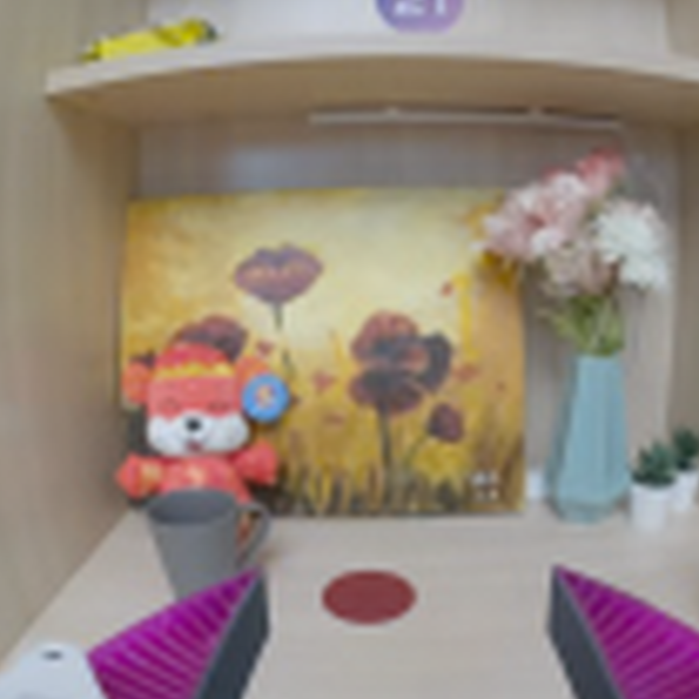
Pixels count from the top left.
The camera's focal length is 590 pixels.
How far apart, point to point, are the flower painting at pixel <352, 352> and the purple round tag at pixel <420, 3>, in millimeters? A rough figure will do. Leave out the unit.

469

Under 1400 mm from the camera, the flower painting at pixel <352, 352>?

yes

How far does the spot at <16, 554> sit from the spot at <245, 30>, in millimeters? A rough figure will do. Leave out the unit.

691

Depth to the shelf at pixel <399, 84>, please. (Unit: millimeters) A rough figure will do. Leave out the unit.

578

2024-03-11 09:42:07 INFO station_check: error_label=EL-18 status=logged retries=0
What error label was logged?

The logged error label is EL-18.

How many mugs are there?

Just one

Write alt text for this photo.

A plush toy, a grey mug and a vase of pink and white flowers stand around a yellow poppy painting, seen between two gripper fingers.

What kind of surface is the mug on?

A light wood-look desktop

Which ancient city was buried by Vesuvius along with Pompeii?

Herculaneum

